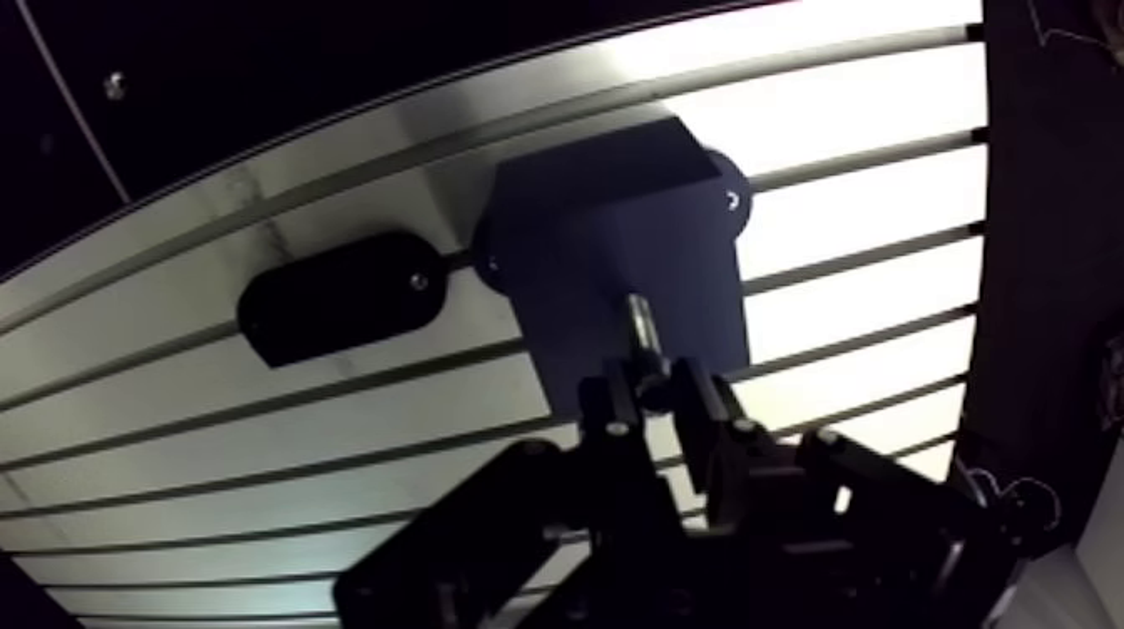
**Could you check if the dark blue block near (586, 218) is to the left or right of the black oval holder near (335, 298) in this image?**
right

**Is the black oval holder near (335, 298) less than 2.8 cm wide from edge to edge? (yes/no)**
no

